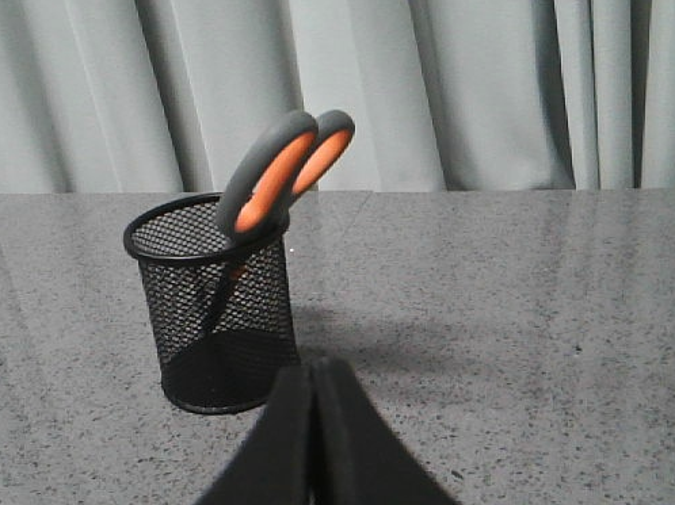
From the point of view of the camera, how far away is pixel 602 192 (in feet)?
1.915

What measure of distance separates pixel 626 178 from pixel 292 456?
60.5 cm

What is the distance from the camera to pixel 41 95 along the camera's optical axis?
2.485ft

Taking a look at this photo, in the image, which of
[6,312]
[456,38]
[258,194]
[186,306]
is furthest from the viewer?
[456,38]

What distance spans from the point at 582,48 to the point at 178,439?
0.460 m

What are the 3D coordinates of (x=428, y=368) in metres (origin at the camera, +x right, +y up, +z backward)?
(0.052, -0.066, -0.380)

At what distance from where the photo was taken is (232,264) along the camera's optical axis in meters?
0.326

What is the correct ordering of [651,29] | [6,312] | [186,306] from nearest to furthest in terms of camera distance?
[186,306]
[6,312]
[651,29]

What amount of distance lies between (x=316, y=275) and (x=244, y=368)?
0.160 meters

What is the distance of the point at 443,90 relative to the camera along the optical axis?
64.4 cm

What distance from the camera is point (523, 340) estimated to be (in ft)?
1.300

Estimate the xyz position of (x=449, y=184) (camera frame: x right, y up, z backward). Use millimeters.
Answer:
(114, 69, -678)

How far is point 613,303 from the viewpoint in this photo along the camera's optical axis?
0.423m

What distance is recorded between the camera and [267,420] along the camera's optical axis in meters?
0.092

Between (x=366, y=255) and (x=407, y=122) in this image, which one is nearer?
(x=366, y=255)

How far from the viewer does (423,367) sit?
0.382 metres

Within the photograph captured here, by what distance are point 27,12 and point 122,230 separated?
29.6 centimetres

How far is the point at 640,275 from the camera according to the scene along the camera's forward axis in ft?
1.479

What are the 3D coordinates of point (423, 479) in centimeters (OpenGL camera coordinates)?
(1.0, -2.6, -7.8)

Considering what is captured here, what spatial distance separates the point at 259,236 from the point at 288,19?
1.287 feet

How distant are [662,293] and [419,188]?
276 millimetres

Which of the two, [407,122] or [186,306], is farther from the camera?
[407,122]

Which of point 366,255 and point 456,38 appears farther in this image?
point 456,38
